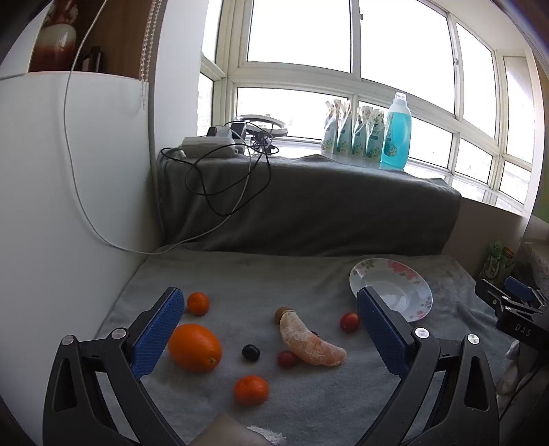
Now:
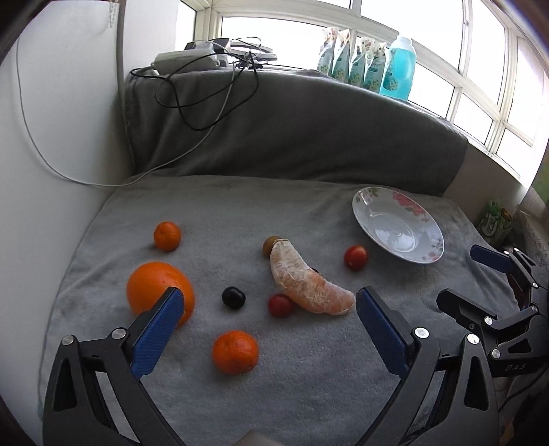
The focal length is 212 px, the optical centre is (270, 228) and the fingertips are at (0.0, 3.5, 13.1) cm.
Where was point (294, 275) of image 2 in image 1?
[297, 337]
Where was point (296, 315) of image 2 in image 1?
[299, 366]
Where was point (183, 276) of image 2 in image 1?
[213, 336]
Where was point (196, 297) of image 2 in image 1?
[222, 351]
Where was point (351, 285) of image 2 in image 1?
[344, 343]
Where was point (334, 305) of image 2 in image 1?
[328, 359]
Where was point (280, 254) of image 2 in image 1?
[287, 322]
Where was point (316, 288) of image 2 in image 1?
[314, 346]
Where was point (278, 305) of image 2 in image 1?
[284, 358]
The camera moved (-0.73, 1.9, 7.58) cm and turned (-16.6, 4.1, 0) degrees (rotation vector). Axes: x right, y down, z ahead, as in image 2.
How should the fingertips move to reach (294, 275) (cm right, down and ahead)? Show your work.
Same point in image 1: (297, 337)
Lens distortion: too large to triangulate
Depth by eye ~ 20.2 cm
Right of the camera = (x - centre x) * depth / focal length = (294 - 270) * 20.2 / 212 = 2.3 cm
Down from the camera = (y - centre y) * depth / focal length = (275 - 228) * 20.2 / 212 = 4.5 cm
Offset = (right, down, depth) - fingertips = (2.3, 4.5, 20.2) - (0.0, 3.5, 13.1) = (2.3, 1.0, 7.1) cm
Between the fingers? no
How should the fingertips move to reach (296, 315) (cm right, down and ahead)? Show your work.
Same point in image 1: (299, 366)
Lens distortion: too large to triangulate
Depth by eye ~ 20.1 cm
Right of the camera ~ 2.7 cm
Down from the camera ~ 8.9 cm
Offset = (right, down, depth) - fingertips = (2.7, 8.9, 20.1) - (0.0, 3.5, 13.1) = (2.7, 5.4, 7.0) cm
Between the fingers? no
